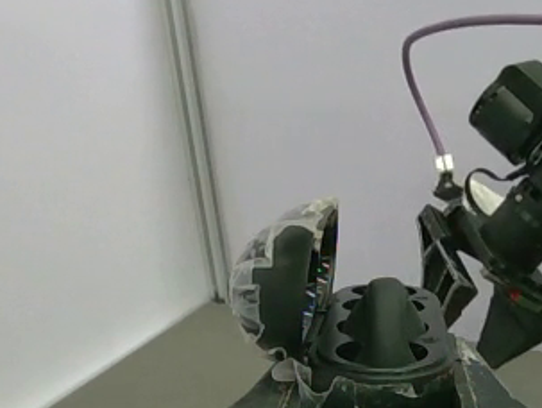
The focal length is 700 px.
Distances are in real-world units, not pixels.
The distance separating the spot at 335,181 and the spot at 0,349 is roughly 45.0 centimetres.
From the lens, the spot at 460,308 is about 51.4 centimetres away.
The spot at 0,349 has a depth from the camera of 81.0 centimetres.
